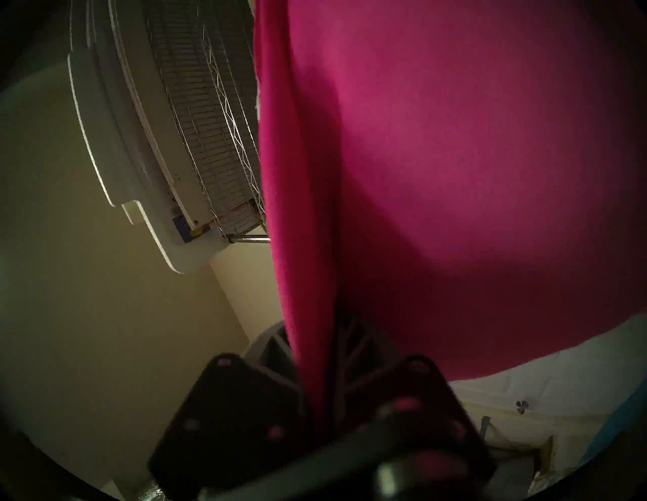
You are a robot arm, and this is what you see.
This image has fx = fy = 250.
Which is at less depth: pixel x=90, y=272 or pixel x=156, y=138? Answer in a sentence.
Of pixel x=90, y=272 and pixel x=156, y=138, the camera is closer to pixel x=156, y=138.

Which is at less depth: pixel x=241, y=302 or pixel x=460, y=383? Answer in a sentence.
Of pixel x=241, y=302 and pixel x=460, y=383, the camera is closer to pixel x=460, y=383.

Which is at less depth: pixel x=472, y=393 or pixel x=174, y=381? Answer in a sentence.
Of pixel x=472, y=393 and pixel x=174, y=381, the camera is closer to pixel x=472, y=393.

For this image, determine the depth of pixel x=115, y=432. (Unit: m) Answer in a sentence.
The depth of pixel x=115, y=432 is 1.37m.

